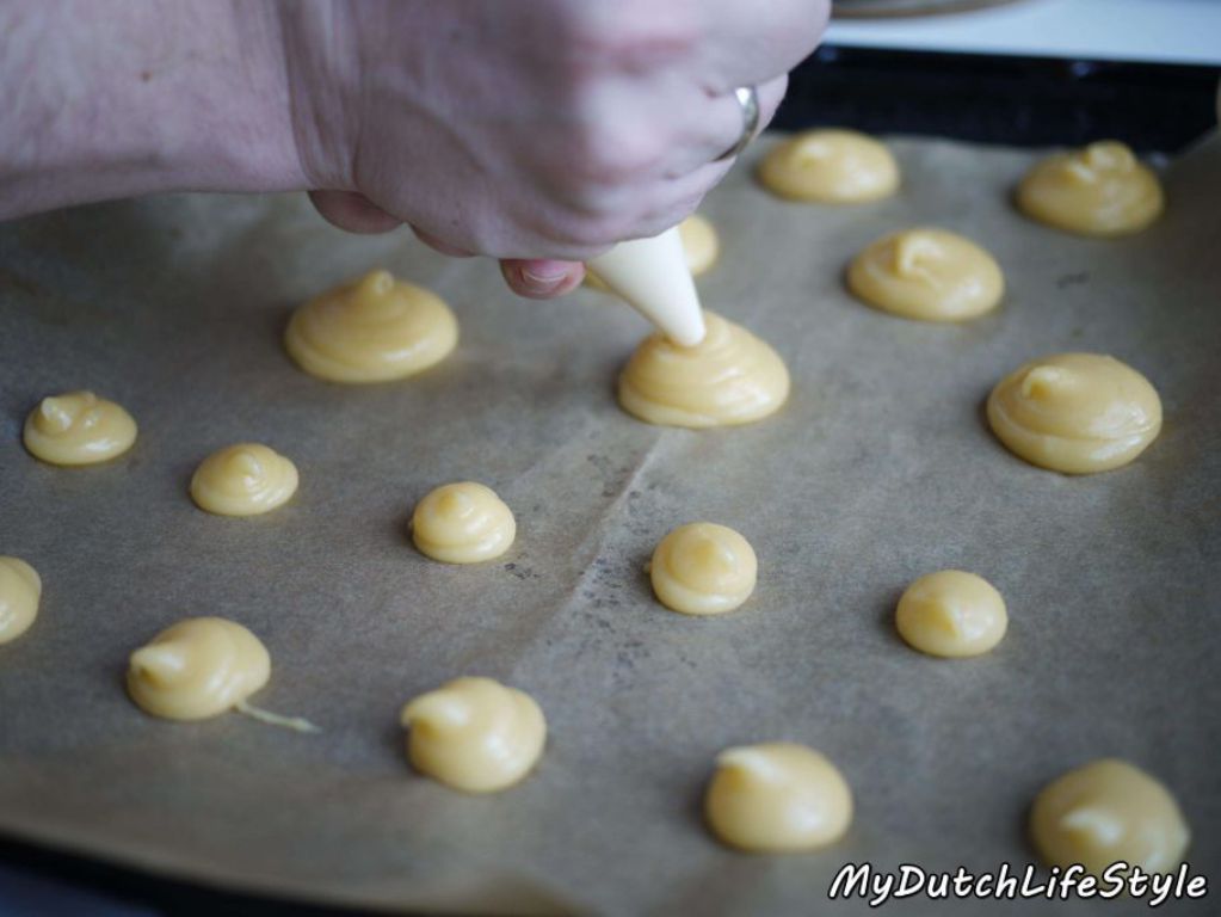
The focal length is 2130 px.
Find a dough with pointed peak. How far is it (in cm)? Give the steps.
Position in the image: (1075, 413)
Edges: (988, 411), (1160, 416)
Apparent size = √((1160 - 988)² + (416 - 411)²) = 172 px
Real size ≈ 3.7 cm
Depth = focal length × real size / apparent size = 2130 × 3.7 / 172 = 45.8 cm
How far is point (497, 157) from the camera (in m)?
0.394
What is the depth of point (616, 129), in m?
0.387
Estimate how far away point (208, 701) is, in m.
0.403
